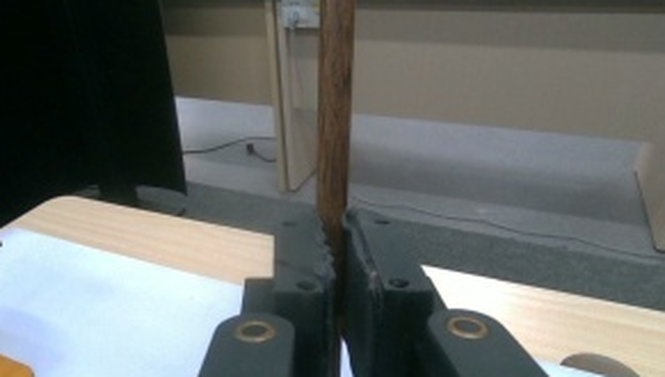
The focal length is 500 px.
> Give me the difference in range between the surface at x=588, y=17 and the surface at x=190, y=309, the first being farther. Reply in plain English.
With the surface at x=190, y=309 set to zero depth, the surface at x=588, y=17 sits at 0.96 m.
> Tell me which of the surface at x=467, y=69 and the surface at x=517, y=220 sits nearer to the lens. Reply in plain English.
For the surface at x=467, y=69 versus the surface at x=517, y=220, closer to the camera is the surface at x=467, y=69.
> please estimate depth for the surface at x=227, y=369
Reply in plain English.
From the lens, the surface at x=227, y=369 is about 0.06 m away.
> How far do you reckon the surface at x=588, y=17 is from the surface at x=26, y=51? Reply in plain English.
The vector from the surface at x=588, y=17 to the surface at x=26, y=51 has a length of 1.43 m.
> What is the true 3D distance from the surface at x=517, y=220 to the surface at x=467, y=69? Reply in plain English.
The distance separating the surface at x=517, y=220 and the surface at x=467, y=69 is roughly 0.56 m.
> Is it more than 0.2 m from the camera to the surface at x=330, y=161?
No.
